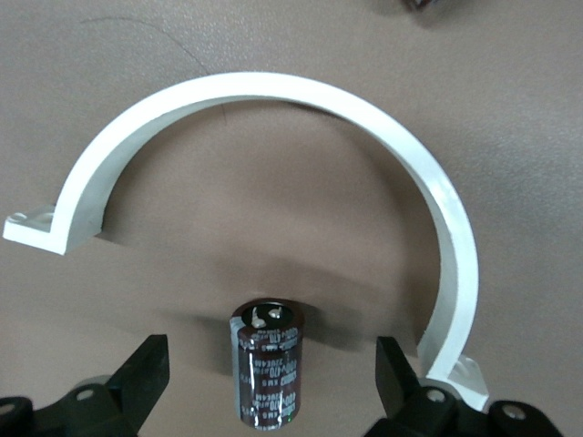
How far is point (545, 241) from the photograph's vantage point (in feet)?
0.464

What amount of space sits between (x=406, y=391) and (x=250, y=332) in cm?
5.9

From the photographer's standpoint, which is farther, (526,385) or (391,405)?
(526,385)

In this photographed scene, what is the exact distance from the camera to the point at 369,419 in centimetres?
17.5

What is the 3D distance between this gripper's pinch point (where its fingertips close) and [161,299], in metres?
0.058

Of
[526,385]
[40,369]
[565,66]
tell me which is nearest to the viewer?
[565,66]

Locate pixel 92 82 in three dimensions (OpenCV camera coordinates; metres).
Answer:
(-0.079, -0.055, 0.137)

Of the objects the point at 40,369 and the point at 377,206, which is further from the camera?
the point at 40,369

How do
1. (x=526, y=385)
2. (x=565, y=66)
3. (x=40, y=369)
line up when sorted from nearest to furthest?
(x=565, y=66)
(x=526, y=385)
(x=40, y=369)

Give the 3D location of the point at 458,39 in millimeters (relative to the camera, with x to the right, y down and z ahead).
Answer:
(58, -64, 123)

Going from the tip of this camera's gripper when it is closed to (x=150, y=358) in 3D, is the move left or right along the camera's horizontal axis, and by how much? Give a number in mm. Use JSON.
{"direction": "left", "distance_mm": 44}

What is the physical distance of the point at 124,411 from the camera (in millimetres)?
113

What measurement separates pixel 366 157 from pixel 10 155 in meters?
0.150

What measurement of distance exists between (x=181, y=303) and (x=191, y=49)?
0.109m

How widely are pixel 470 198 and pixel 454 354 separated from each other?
0.060 metres

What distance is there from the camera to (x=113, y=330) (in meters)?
0.172

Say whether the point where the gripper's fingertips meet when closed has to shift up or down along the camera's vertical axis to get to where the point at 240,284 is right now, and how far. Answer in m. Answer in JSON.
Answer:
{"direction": "up", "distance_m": 0.034}

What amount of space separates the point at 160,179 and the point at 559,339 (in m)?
0.186

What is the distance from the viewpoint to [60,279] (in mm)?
166

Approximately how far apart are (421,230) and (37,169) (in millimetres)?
164

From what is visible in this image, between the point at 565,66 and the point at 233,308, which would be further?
the point at 233,308

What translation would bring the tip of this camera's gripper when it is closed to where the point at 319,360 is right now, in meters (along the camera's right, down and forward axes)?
(0.022, 0.003, 0.003)

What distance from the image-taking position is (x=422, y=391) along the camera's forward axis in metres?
0.108

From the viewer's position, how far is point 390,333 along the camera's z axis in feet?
0.523

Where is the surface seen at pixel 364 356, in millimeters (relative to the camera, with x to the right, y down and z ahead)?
(33, 63, 164)

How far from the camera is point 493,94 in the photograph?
0.416 ft

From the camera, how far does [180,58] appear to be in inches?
5.20
